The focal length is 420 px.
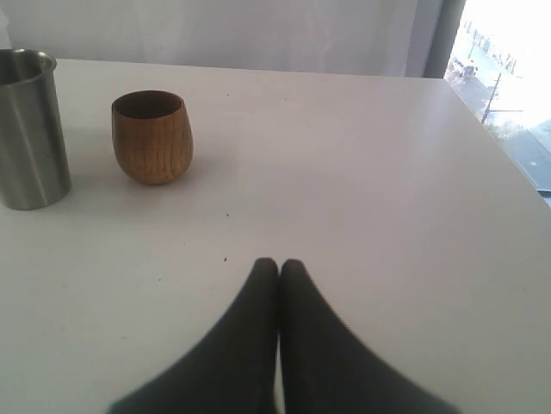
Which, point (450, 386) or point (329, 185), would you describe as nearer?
point (450, 386)

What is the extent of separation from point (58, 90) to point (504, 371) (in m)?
0.65

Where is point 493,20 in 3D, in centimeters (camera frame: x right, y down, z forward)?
(91.7, -70.2, 179.1)

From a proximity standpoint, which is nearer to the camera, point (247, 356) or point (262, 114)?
point (247, 356)

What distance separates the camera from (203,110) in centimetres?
61.1

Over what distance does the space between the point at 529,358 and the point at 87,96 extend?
616 millimetres

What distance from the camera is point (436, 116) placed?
0.63m

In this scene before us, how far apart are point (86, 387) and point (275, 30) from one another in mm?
639

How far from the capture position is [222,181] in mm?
468

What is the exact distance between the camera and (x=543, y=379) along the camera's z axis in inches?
11.57

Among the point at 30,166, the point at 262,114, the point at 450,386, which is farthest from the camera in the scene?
the point at 262,114

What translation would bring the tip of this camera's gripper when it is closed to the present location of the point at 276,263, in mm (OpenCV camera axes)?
(1, 31, 247)

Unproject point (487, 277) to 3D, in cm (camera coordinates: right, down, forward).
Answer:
(18.4, 7.7, 37.0)

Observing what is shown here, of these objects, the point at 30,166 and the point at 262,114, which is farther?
the point at 262,114

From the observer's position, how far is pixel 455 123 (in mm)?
618

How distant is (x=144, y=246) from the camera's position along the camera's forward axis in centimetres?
38.0

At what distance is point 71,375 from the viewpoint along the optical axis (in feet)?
0.91

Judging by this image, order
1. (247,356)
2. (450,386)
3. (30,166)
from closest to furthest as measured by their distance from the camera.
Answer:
(247,356) → (450,386) → (30,166)

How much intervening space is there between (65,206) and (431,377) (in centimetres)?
35.4

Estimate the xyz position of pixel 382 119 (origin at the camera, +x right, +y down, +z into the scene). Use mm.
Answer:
(157, -100, 618)

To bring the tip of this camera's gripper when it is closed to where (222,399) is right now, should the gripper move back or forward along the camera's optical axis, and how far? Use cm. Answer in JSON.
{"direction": "back", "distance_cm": 6.3}

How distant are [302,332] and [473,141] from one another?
571 mm

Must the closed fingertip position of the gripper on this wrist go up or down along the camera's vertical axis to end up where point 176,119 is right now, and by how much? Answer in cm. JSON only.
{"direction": "up", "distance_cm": 10.3}

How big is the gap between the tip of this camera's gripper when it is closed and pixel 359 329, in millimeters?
220

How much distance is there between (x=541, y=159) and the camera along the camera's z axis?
195.3cm

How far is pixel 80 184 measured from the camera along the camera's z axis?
450 mm

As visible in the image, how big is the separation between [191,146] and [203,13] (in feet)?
1.18
